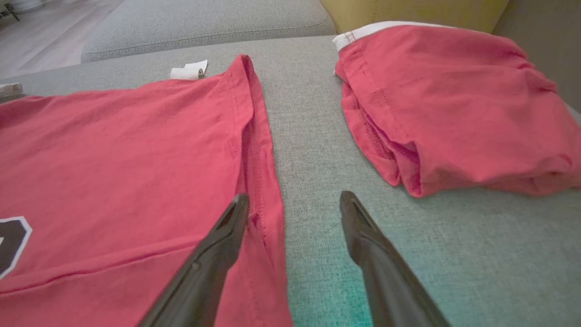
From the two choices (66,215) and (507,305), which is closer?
(507,305)

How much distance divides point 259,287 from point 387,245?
0.204ft

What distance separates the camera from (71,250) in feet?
0.382

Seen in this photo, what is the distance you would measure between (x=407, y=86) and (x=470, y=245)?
0.356ft

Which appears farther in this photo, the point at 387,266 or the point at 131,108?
the point at 131,108

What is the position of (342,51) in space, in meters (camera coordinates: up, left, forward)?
(0.111, -0.044, 0.189)

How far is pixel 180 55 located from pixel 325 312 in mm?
312

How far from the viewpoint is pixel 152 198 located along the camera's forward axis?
13.3 cm

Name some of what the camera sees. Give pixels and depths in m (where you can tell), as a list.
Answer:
- folded red garment (453, 105): 0.141 m
- pale wood-look floor (46, 36)

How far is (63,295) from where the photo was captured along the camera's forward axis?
10.3 cm

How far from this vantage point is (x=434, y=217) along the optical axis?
129 mm

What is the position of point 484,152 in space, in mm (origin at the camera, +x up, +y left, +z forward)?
(17, -111, 126)

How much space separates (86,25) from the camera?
5.118 ft

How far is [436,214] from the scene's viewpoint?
13.0 cm

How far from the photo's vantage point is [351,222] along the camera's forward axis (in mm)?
87

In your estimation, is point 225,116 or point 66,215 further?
point 225,116

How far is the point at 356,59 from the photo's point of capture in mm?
184
